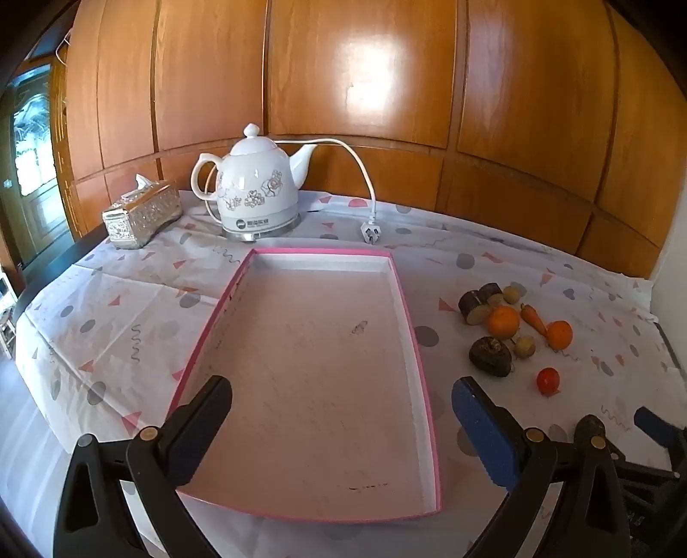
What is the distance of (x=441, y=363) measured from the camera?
237 mm

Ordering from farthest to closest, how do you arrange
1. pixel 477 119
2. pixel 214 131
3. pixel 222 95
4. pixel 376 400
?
pixel 214 131
pixel 222 95
pixel 477 119
pixel 376 400

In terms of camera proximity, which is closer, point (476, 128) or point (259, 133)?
point (476, 128)

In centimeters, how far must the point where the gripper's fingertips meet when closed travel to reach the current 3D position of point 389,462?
9.4

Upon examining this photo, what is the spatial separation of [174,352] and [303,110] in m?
0.49

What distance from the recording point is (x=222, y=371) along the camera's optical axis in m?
0.21

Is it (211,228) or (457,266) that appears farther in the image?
(211,228)

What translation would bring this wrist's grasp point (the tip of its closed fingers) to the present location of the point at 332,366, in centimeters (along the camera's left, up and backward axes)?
(0.7, -2.6, -9.8)

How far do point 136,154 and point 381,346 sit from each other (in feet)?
2.91

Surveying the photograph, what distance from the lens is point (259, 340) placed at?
0.813 feet

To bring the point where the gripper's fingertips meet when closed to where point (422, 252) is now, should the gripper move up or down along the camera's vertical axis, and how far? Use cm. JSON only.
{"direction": "up", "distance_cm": 10.6}

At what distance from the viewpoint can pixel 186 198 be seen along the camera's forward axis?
0.57m

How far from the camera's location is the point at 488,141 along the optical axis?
1.254ft

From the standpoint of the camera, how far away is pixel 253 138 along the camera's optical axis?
1.196ft

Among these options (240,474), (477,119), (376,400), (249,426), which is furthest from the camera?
(477,119)

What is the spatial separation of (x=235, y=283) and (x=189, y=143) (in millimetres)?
521

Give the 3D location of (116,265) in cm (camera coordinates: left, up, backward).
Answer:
(43.6, 6.5, -37.0)

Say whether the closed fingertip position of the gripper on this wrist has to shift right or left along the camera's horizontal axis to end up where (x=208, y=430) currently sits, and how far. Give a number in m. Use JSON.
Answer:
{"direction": "left", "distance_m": 0.048}

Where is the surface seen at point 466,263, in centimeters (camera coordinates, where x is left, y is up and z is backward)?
(-19.5, 5.5, -37.5)

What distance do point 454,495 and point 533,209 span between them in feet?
1.81

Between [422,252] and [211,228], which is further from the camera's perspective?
[211,228]

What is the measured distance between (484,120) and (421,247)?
296mm

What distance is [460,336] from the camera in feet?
0.88

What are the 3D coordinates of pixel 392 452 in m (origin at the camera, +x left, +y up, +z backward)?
(-0.037, -0.112, -0.166)

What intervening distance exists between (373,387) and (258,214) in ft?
1.07

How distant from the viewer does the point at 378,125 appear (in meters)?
0.42

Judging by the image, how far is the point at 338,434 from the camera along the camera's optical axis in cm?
17.8
